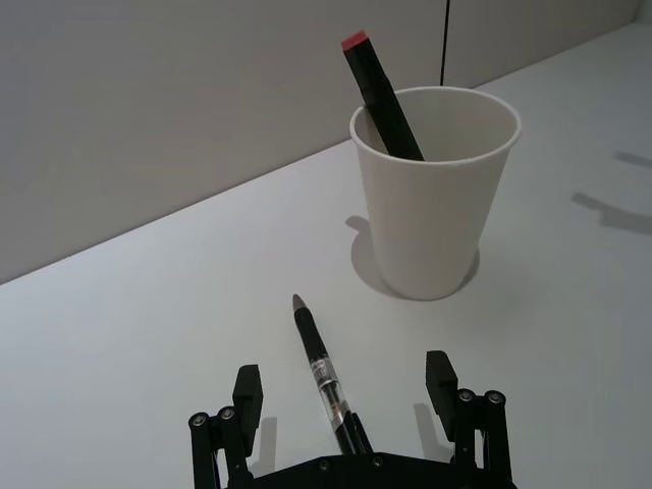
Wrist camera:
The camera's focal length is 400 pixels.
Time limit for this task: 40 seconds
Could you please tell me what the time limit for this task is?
40 seconds
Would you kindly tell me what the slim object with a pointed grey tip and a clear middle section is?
It is a pen.
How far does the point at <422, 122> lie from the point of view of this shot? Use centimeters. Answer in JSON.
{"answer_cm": 25.8}
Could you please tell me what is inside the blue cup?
The cup is actually white, and it holds a black item with a red end.
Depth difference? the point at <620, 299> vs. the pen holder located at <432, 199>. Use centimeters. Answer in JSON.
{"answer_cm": 7.7}
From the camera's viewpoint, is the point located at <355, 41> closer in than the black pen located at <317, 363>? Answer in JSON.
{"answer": true}
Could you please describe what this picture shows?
A black gripper reaches over a white surface where a pen lies near a white cup that has a black, red-ended stick-like item standing in it.
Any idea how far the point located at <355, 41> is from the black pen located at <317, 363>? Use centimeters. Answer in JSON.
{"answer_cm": 18.7}
